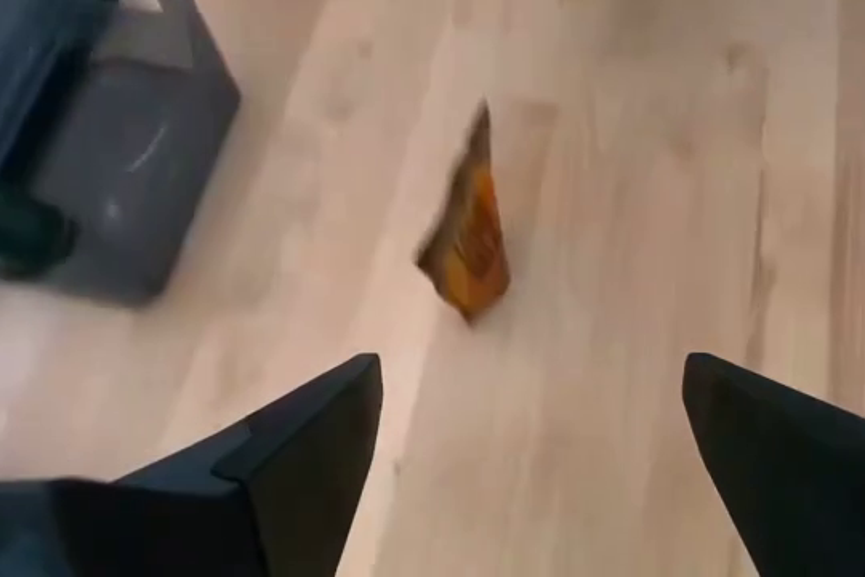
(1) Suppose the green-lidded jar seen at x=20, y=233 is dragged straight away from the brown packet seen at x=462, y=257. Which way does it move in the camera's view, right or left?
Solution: left
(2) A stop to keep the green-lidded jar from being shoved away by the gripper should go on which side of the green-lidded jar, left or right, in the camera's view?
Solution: left
